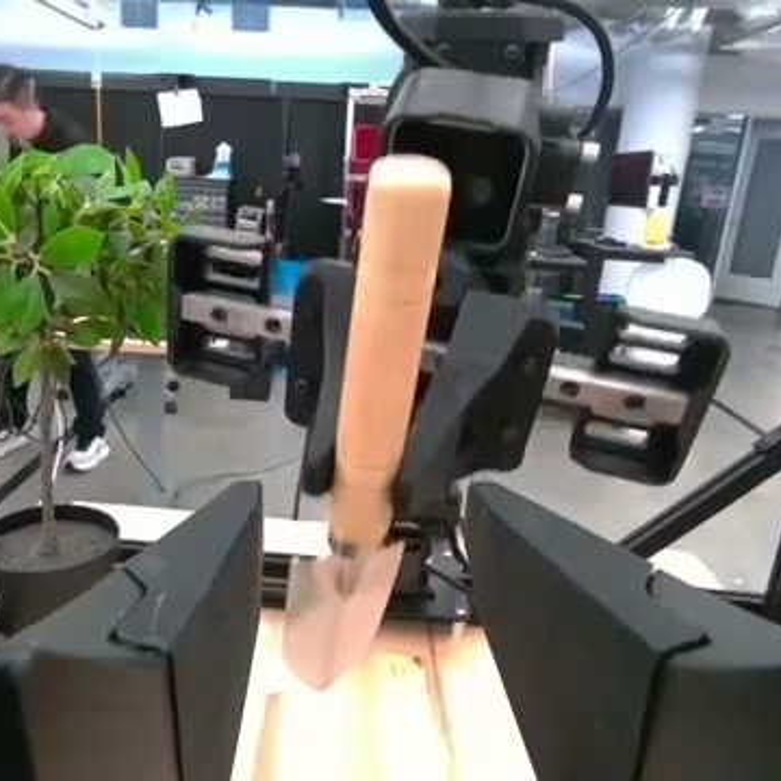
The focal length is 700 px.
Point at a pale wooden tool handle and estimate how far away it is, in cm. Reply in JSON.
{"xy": [408, 183], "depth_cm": 13.4}
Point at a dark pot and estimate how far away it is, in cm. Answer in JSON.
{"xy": [31, 582], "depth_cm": 56.1}
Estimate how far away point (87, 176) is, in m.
0.507
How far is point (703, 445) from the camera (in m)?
3.700
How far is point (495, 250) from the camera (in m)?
0.236
